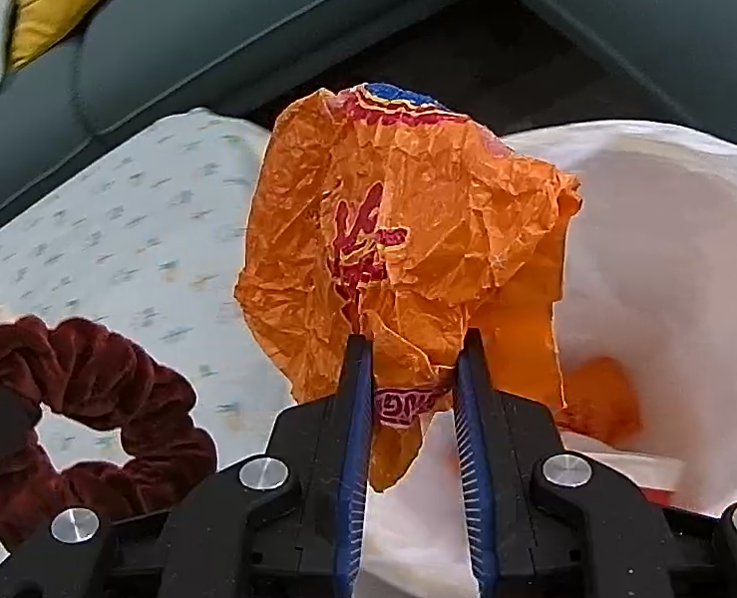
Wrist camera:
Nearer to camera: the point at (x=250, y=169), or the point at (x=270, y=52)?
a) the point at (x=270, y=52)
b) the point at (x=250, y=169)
b
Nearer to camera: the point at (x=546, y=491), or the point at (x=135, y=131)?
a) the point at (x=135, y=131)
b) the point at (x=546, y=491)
b
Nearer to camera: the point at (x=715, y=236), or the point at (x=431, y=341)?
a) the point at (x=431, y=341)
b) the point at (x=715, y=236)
a
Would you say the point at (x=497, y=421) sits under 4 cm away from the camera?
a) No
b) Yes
a
